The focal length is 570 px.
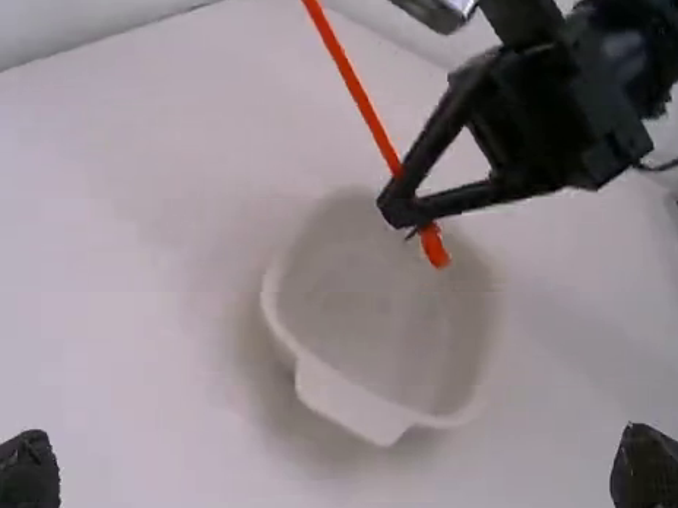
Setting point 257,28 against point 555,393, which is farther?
point 257,28

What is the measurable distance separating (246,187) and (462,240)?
173 millimetres

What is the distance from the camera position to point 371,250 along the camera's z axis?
0.444 meters

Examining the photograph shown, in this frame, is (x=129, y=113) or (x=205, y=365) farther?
(x=129, y=113)

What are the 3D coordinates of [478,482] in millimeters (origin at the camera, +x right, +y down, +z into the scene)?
(80, 131, 326)

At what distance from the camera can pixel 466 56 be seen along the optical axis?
34.06 inches

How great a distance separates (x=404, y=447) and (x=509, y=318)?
174 millimetres

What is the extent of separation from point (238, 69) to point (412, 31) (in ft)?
1.239

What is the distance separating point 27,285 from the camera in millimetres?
306

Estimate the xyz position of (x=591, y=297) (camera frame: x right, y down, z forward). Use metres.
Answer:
(0.235, 0.040, 0.533)

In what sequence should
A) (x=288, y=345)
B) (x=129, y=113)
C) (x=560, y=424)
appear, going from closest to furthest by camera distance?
(x=288, y=345)
(x=560, y=424)
(x=129, y=113)

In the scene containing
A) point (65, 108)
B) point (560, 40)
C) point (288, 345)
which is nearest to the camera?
point (560, 40)

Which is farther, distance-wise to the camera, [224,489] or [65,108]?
[65,108]

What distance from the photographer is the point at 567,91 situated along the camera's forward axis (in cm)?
23.4

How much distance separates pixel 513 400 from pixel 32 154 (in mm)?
369

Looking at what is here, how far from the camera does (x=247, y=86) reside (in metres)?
0.582

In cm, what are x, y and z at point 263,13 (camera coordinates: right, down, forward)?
(-10.1, -32.4, 76.3)

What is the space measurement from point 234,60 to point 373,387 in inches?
16.63

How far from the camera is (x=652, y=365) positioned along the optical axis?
1.592 ft

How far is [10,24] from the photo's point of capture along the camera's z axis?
1.473 feet

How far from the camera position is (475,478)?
32.7 centimetres

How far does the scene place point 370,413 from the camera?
27.6 cm

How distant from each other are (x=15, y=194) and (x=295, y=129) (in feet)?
0.892
